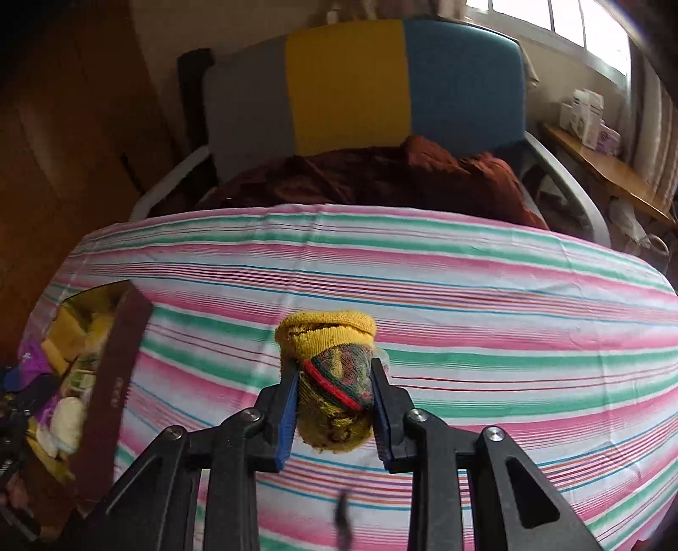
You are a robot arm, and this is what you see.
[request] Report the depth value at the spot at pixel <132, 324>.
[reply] ~249mm.
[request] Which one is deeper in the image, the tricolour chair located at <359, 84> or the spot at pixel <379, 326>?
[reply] The tricolour chair located at <359, 84>.
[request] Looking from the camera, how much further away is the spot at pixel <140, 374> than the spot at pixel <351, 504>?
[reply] ~88mm.
